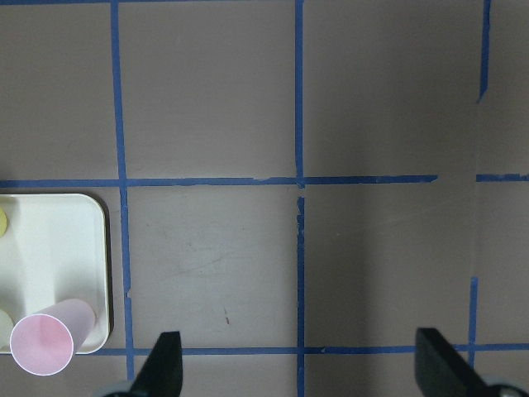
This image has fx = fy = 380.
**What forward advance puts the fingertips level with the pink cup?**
29.8 cm

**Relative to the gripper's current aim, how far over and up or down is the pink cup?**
Left by 28.8 cm and down by 15.0 cm

